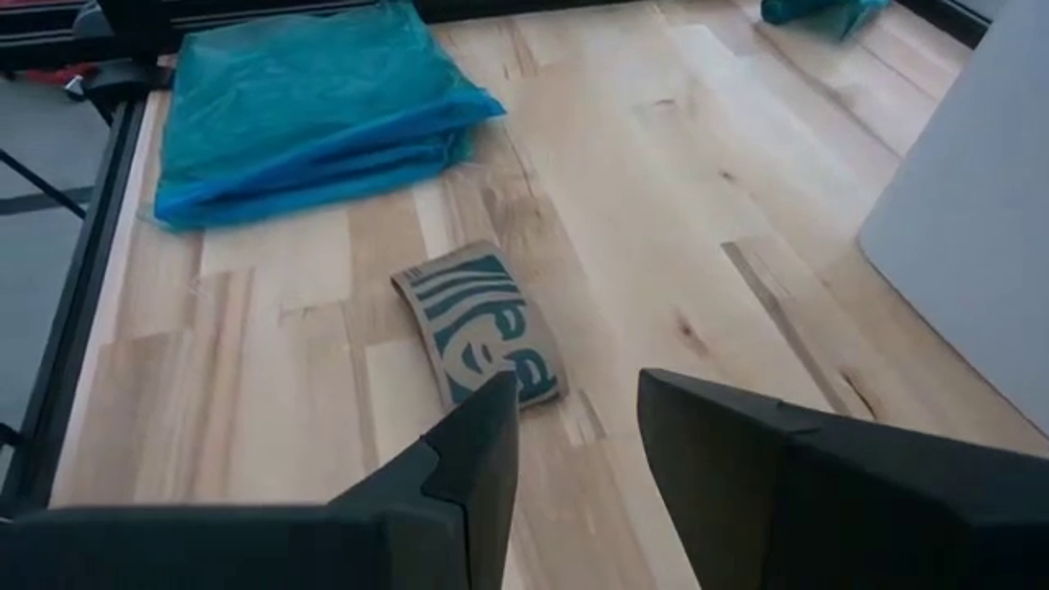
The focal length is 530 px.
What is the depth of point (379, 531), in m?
0.035
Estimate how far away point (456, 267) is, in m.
0.286
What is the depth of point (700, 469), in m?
0.077
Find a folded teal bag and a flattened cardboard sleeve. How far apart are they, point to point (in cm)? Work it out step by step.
Folded teal bag: pixel (304, 100), depth ≈ 37.7 cm
Flattened cardboard sleeve: pixel (481, 343), depth ≈ 25.9 cm
Offset in the image plane ≈ 21.3 cm
Depth offset = 37.7 − 25.9 = 11.8 cm
Straight-line distance = √(offset in the image plane² + depth offset²) = √(21.3² + 11.8²) = 24.4 cm
